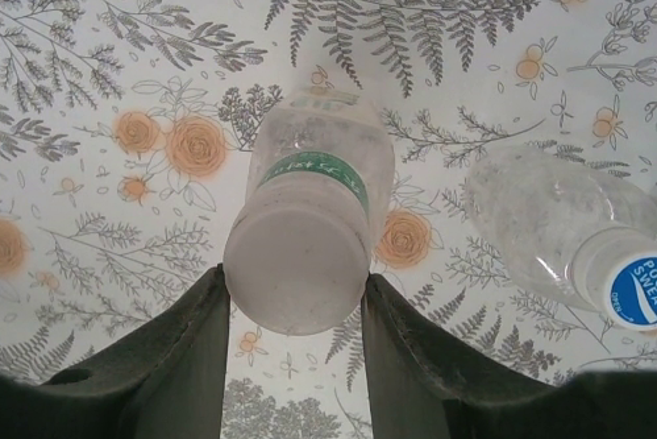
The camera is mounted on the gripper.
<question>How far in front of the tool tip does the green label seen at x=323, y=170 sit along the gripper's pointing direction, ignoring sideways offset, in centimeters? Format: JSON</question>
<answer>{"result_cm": 3.3}</answer>
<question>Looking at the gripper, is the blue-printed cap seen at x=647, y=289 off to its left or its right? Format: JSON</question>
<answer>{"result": "right"}</answer>
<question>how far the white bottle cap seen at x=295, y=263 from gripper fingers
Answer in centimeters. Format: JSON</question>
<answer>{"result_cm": 1.5}</answer>
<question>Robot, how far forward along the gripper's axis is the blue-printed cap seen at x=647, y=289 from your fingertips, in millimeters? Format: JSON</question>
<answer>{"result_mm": 10}</answer>
